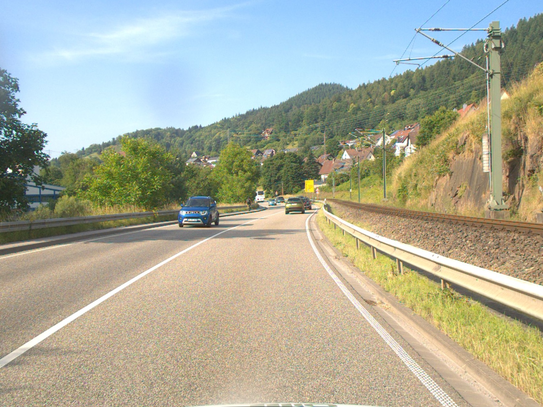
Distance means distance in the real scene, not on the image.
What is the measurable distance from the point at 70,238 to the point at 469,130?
69.4 ft

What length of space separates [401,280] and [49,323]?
17.9ft

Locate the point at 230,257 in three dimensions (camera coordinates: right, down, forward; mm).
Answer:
(-1004, 1266, 13402)

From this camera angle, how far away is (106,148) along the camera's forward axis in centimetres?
3808

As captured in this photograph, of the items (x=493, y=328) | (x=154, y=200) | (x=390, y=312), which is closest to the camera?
(x=493, y=328)

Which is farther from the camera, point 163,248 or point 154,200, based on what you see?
point 154,200

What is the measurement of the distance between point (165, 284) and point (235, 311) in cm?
249

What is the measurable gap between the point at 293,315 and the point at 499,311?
8.18 feet

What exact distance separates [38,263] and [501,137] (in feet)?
60.4

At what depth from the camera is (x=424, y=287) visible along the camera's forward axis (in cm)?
828

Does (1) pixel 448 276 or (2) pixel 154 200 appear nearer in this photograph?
(1) pixel 448 276

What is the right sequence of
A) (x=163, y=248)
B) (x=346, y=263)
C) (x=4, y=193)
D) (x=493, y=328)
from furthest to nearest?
(x=4, y=193)
(x=163, y=248)
(x=346, y=263)
(x=493, y=328)

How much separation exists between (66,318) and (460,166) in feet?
88.5

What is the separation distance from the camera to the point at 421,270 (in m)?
10.1

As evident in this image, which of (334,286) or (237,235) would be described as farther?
(237,235)

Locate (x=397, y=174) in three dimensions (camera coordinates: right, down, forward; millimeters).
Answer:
(11387, -2495, 49495)

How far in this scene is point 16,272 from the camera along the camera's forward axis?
10.2m

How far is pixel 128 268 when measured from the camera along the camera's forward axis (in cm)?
1129

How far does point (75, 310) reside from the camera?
6.95 m

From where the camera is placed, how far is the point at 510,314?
6504 mm

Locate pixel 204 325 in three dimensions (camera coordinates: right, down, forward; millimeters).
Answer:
(-782, 1367, 6421)

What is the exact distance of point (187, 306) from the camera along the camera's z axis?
7499mm

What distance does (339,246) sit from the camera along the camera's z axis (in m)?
16.1
